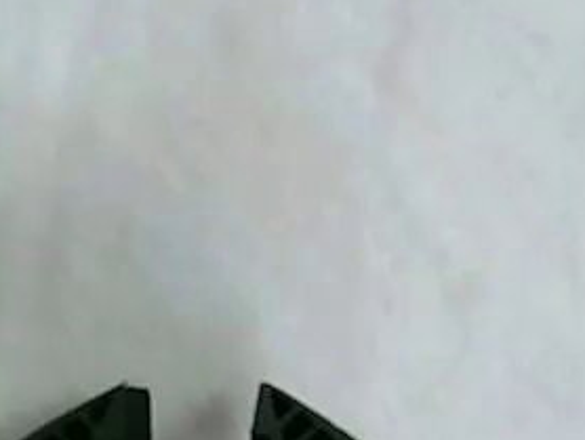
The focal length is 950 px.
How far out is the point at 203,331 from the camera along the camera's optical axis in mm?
134

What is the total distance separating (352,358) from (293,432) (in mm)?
18

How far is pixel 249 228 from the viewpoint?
0.441 ft

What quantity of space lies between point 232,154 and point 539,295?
0.046 m

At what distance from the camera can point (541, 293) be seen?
131 mm

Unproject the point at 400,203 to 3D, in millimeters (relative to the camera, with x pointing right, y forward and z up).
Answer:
(15, 134, 2)

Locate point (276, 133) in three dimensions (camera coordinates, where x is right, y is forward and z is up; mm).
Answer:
(-2, 135, 12)

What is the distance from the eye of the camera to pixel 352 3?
13.5cm

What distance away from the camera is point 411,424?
131 millimetres

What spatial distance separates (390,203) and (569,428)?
3.9 cm

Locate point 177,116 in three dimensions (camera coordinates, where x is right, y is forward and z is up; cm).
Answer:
(-1.6, 13.5, 1.5)

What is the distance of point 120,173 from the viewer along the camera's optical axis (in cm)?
13.5

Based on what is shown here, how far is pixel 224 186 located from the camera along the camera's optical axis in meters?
0.135

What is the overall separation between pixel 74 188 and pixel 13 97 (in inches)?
0.61

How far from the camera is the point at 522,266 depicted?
0.430 feet

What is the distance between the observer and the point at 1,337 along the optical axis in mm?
134
